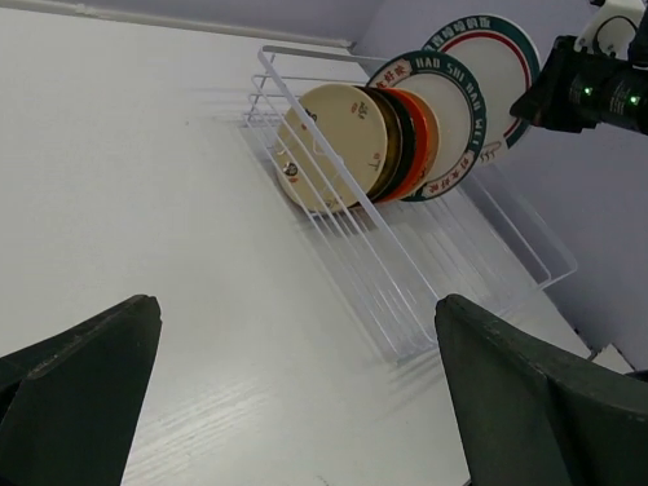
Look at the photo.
Looking at this photo, is the surface at (533, 433) or the surface at (267, 380) farther from where the picture was taken? Answer: the surface at (267, 380)
What distance is the surface at (270, 7) from the camera at (millimetres)? Answer: 844 millimeters
Give an estimate of the distance between the surface at (357, 126) and the surface at (533, 433). (in millimetres) Answer: 524 millimeters
How far from the camera would you say the surface at (357, 126) is (millimetres)? Answer: 579 millimeters
Tell me the distance from the viewpoint to the surface at (141, 451). (in millimetres) Answer: 367 millimeters
